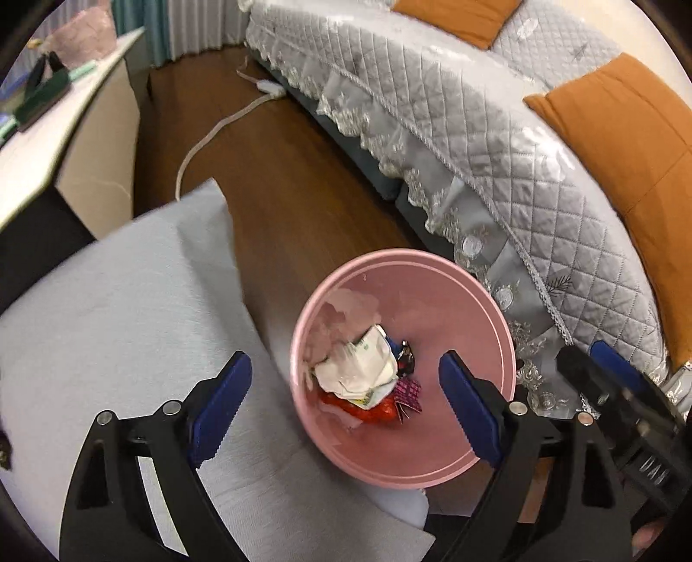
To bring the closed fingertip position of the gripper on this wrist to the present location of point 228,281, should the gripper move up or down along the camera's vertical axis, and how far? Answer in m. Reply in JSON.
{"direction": "up", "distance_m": 0.036}

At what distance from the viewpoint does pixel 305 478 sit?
161 millimetres

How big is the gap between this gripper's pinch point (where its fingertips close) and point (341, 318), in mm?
196

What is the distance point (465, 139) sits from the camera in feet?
1.113

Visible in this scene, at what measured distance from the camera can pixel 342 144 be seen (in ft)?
2.135

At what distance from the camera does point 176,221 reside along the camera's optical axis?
219 mm

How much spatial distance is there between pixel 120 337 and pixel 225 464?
0.133 meters

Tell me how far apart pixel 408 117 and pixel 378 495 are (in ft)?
1.863

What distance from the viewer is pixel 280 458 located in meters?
0.157

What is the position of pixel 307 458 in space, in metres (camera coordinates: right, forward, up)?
(-0.032, 0.181, -0.144)

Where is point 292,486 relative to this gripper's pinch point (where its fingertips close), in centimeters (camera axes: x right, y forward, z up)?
(-3.9, 1.6, -11.2)

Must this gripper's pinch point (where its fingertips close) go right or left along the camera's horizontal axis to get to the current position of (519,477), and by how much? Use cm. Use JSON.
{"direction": "right", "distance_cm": 4.2}

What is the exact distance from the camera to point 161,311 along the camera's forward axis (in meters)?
0.179

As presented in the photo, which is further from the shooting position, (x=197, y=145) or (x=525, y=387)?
(x=197, y=145)

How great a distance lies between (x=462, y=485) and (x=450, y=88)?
0.774 m

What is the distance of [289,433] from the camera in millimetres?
186

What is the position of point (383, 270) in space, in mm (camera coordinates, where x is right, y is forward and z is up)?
(42, 297, 13)

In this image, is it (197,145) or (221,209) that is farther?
(197,145)

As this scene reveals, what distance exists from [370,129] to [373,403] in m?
0.532

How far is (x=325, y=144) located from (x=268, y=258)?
44.3 cm

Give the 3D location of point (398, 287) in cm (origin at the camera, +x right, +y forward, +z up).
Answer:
(6.5, 33.5, -0.7)

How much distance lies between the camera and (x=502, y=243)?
14.24 inches

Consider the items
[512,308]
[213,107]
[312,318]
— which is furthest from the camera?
[213,107]

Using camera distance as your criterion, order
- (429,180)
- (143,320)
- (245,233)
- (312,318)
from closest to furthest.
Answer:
(143,320)
(312,318)
(429,180)
(245,233)

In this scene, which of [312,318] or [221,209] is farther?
[221,209]

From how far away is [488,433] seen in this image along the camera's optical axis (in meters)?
0.064

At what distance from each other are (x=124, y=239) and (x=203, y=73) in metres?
1.397
